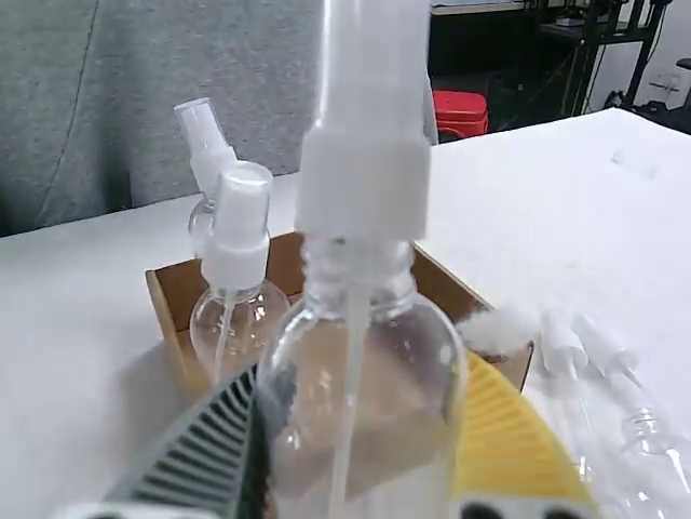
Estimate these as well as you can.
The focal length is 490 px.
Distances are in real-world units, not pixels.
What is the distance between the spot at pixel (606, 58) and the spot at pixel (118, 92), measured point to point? 1974 mm
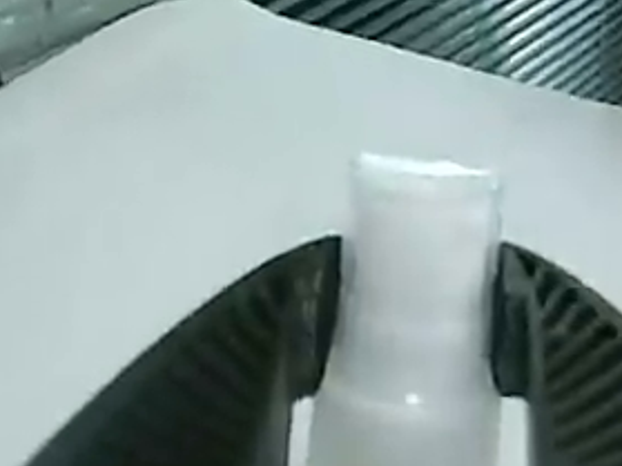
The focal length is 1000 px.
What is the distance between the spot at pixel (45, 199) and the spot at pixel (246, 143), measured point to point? 104 mm
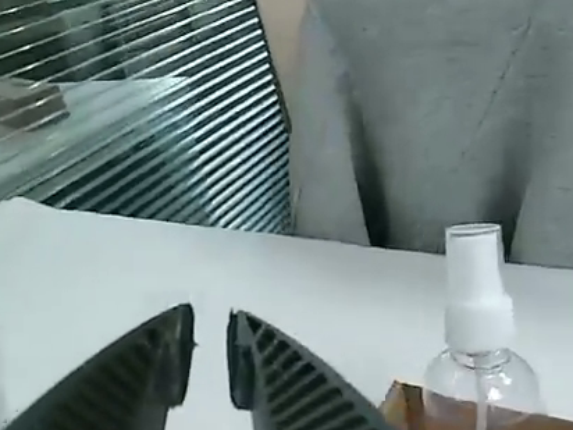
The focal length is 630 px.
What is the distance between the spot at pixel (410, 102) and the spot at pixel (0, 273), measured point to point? 402 mm
